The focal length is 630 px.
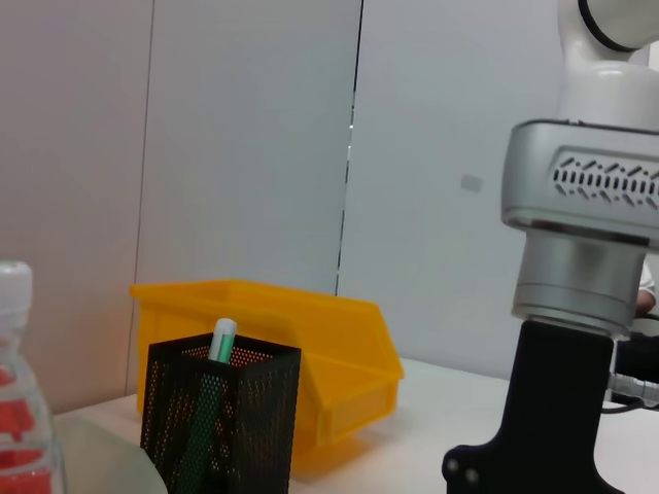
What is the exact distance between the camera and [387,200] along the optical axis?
957 millimetres

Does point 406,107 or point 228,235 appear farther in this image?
point 406,107

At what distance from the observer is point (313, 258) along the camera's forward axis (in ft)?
3.082

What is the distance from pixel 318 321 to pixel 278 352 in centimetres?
18.8

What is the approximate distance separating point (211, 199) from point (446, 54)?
417 mm

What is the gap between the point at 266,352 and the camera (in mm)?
435

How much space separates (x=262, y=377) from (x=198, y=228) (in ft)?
1.236

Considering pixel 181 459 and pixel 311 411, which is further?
pixel 311 411

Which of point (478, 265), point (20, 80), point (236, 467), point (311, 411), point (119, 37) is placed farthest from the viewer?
point (478, 265)

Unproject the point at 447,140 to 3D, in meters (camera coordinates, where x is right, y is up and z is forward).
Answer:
(0.181, 0.158, 0.910)

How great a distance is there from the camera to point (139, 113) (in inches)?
25.25

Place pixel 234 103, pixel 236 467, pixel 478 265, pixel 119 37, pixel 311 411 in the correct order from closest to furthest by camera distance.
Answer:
pixel 236 467, pixel 311 411, pixel 119 37, pixel 234 103, pixel 478 265

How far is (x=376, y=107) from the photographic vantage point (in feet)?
3.161

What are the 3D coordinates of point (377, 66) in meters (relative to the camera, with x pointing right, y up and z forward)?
(0.084, 0.280, 0.961)

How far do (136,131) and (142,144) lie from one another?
1.5cm

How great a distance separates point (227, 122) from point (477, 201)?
37.0 centimetres

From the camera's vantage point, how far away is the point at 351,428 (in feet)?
1.664

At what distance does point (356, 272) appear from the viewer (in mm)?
985

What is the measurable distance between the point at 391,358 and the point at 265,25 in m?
0.460

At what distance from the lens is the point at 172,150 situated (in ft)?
2.240

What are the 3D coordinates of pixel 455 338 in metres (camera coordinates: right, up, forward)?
(0.192, -0.128, 0.908)

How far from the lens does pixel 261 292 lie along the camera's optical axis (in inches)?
25.84

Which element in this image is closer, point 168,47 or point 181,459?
point 181,459
